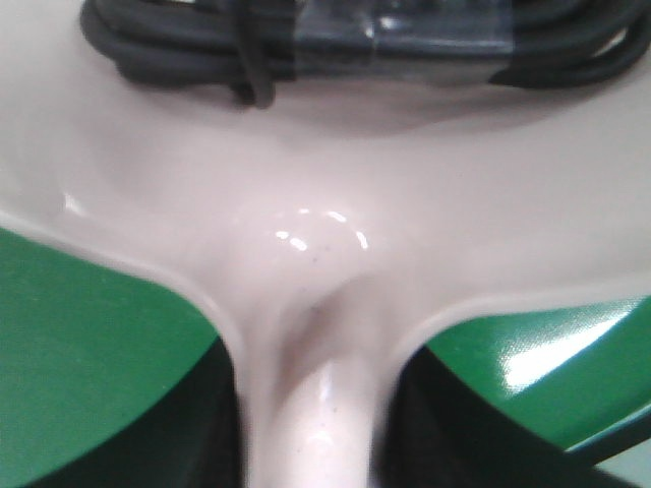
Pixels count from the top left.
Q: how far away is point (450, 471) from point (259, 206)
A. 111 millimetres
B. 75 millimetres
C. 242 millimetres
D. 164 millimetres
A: B
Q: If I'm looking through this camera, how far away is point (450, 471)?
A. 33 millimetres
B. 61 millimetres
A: B
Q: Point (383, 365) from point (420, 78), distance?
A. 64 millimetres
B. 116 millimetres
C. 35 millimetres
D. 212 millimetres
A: A
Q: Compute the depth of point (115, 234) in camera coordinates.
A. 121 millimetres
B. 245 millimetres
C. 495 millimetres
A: A
